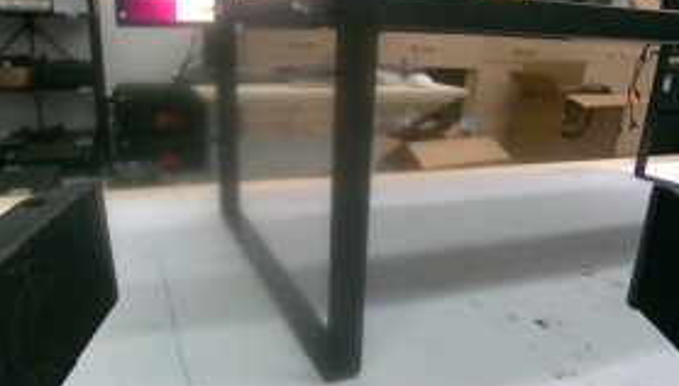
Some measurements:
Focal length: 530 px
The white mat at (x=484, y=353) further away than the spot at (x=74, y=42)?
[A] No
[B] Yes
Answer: A
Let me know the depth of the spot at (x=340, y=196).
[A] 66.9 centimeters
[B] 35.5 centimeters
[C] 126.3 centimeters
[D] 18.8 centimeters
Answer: D
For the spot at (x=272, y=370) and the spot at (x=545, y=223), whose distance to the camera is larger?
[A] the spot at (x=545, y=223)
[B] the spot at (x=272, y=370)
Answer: A
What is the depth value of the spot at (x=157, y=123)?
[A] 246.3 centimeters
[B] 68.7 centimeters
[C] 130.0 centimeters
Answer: A
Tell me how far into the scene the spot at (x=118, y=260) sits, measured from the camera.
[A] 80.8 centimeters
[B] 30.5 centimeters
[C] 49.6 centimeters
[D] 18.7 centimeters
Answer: B
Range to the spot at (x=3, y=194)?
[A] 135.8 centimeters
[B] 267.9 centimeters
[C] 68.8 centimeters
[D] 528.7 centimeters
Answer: A
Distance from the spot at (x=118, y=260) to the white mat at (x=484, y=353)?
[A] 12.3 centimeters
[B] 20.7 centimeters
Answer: B
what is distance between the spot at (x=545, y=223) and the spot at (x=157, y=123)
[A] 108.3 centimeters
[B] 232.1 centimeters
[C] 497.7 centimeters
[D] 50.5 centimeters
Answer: B
